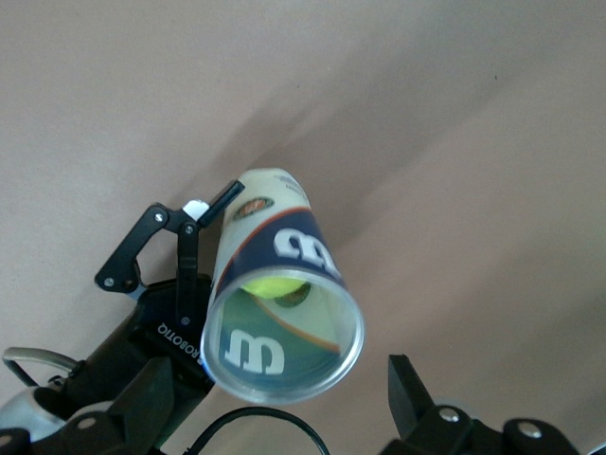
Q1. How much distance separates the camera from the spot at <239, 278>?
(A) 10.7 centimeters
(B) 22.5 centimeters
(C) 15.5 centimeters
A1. C

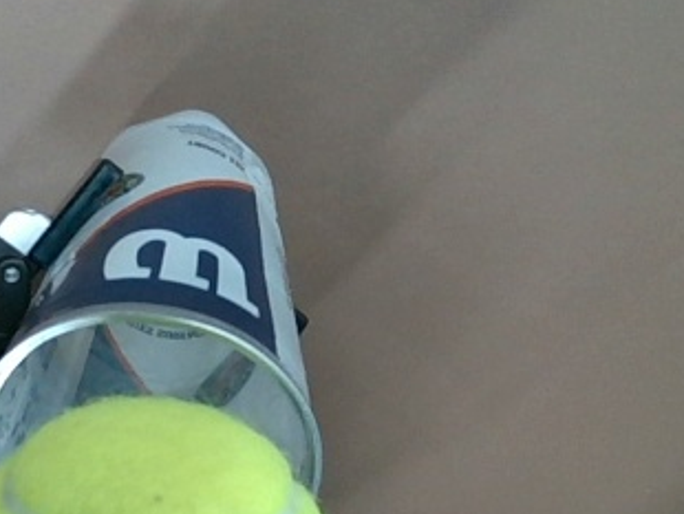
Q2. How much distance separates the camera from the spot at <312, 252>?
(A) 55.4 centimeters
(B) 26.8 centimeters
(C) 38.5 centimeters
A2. C

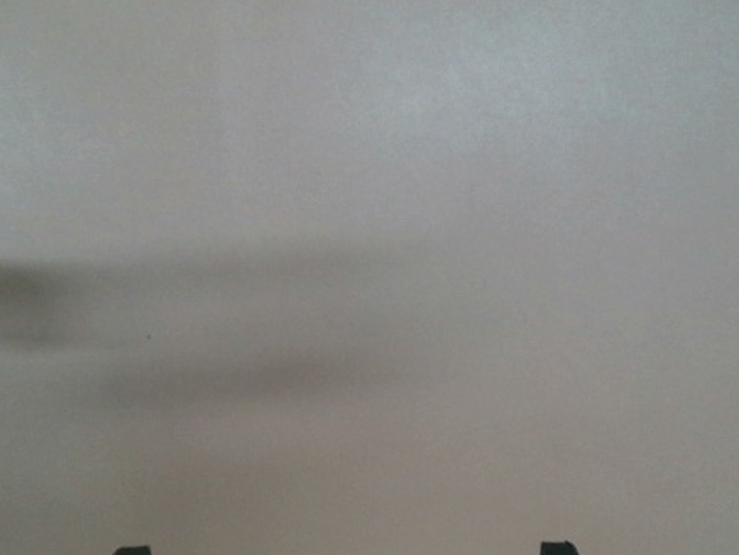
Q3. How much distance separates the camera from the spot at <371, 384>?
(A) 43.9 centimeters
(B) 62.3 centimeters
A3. B

